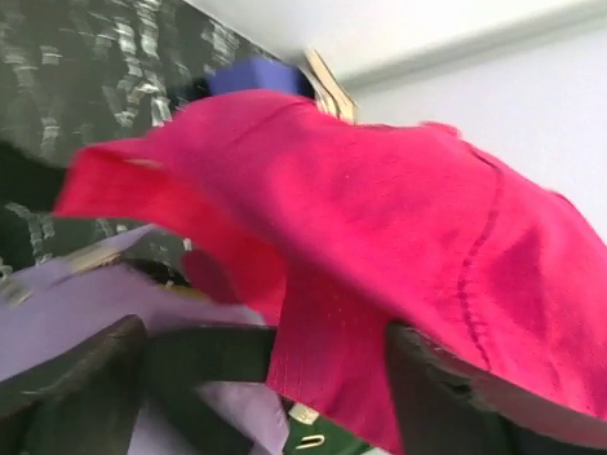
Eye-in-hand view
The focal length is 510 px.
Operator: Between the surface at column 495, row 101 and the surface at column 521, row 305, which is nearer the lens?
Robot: The surface at column 521, row 305
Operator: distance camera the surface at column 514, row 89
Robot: 32.4 in
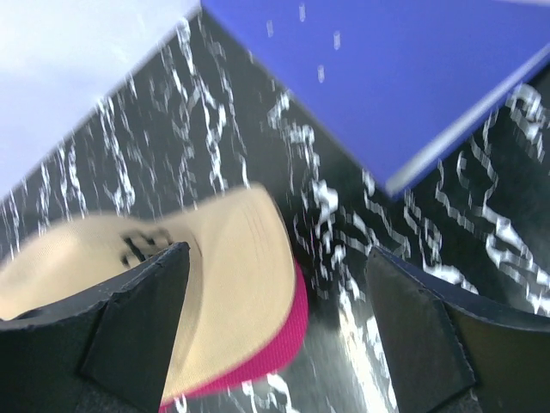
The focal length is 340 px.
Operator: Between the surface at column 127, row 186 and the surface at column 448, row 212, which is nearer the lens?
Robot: The surface at column 448, row 212
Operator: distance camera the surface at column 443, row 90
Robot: 10.2 in
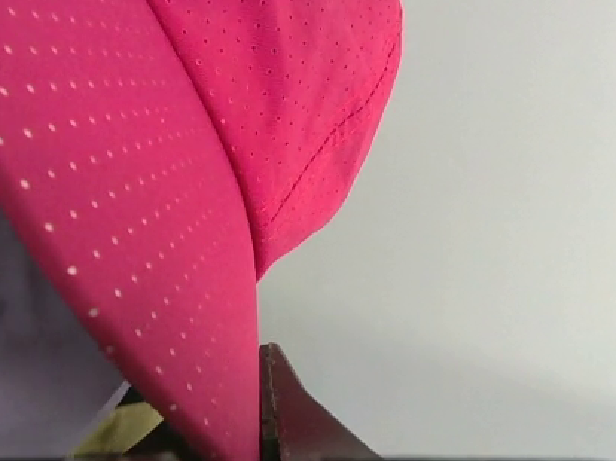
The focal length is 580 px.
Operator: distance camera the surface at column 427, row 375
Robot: 26.4 in
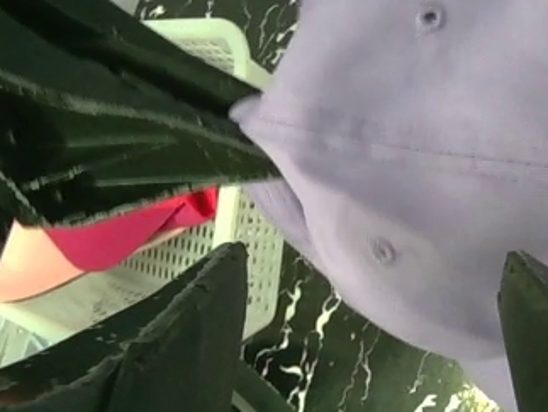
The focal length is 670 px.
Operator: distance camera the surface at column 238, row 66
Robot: 17.9 in
